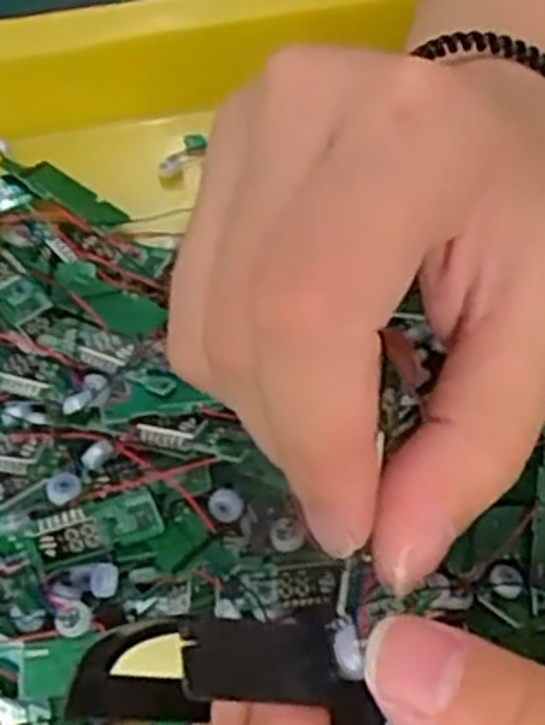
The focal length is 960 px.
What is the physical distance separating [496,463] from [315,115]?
0.061 meters

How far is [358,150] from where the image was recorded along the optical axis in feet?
0.440

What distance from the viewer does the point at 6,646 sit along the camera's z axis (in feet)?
0.786

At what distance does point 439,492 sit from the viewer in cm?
14.8

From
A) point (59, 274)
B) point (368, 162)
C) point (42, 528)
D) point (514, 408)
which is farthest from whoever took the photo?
point (59, 274)

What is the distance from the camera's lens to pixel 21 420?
25.7 cm

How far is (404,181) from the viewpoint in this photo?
0.130 m

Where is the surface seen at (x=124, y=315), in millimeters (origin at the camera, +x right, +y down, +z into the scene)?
(-40, -13, 263)

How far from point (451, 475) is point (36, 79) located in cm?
20.3

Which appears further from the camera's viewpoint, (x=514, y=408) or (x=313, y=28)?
(x=313, y=28)

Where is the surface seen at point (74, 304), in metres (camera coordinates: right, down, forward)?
(-0.054, -0.016, 0.266)

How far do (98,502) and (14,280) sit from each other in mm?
72

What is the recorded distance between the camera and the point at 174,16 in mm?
291

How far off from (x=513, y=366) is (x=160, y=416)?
106 mm

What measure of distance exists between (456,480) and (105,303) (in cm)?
14.2

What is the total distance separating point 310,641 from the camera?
0.152 meters

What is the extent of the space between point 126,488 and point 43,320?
57 millimetres

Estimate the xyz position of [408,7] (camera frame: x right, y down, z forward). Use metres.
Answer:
(0.043, -0.112, 0.295)

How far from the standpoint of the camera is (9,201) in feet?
0.951

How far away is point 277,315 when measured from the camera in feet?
0.408

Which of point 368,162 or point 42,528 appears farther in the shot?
point 42,528

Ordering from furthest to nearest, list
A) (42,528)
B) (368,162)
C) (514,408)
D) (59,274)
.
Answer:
(59,274) > (42,528) > (514,408) > (368,162)

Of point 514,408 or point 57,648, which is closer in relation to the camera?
point 514,408
